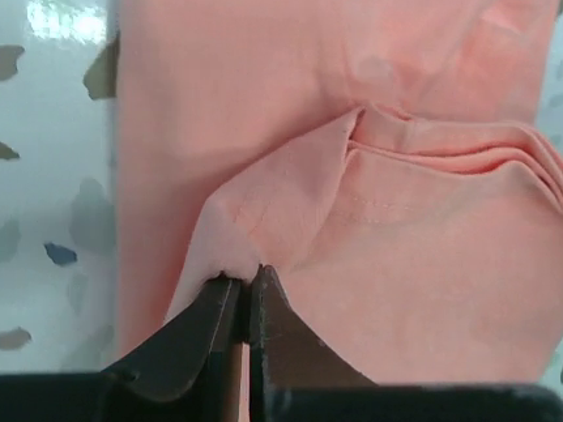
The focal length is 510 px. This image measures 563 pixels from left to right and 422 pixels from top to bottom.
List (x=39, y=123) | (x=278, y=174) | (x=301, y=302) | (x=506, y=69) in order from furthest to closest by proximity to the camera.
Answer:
(x=506, y=69) > (x=301, y=302) > (x=278, y=174) > (x=39, y=123)

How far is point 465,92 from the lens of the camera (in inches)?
8.75

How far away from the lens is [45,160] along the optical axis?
15.6 cm

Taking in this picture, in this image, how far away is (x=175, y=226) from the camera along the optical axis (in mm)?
179

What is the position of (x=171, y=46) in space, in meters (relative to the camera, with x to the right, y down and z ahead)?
(-0.036, -0.053, 0.162)

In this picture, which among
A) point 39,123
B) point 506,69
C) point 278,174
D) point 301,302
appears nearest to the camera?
point 39,123

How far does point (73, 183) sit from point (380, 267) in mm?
123

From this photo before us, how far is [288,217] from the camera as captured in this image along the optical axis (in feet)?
0.551

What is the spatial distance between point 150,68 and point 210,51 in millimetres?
21

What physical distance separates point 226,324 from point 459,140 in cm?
13.5

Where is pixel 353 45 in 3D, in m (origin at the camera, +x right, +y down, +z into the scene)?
(0.027, -0.064, 0.192)

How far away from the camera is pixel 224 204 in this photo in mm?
161

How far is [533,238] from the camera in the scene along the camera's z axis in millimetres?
222

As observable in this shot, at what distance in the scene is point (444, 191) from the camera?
0.201 metres

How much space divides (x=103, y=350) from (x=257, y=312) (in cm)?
10.4

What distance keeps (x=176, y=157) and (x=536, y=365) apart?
0.211 meters

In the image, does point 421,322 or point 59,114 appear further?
point 421,322

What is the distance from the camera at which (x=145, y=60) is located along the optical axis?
160 millimetres

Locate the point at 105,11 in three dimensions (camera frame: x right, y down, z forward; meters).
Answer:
(-0.054, -0.061, 0.152)

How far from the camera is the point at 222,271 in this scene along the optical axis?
13.3 cm

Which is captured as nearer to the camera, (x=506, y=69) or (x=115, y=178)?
(x=115, y=178)

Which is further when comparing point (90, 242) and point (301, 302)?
point (301, 302)

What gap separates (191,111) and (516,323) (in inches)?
7.28
